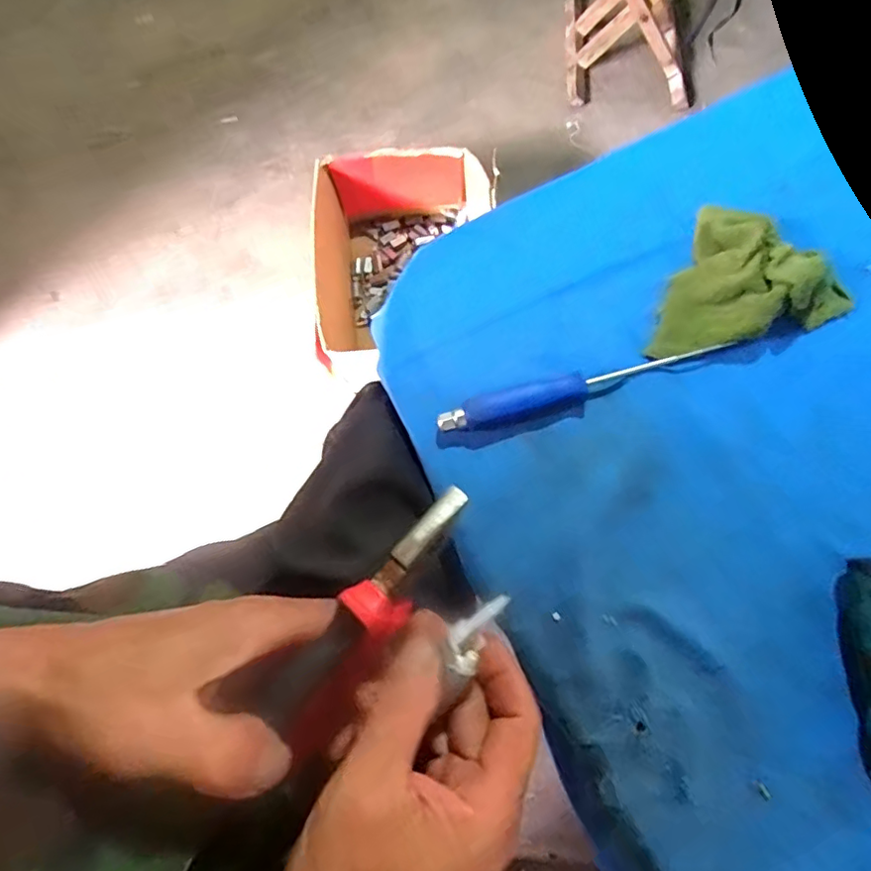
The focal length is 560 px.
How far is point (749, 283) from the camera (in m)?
0.34
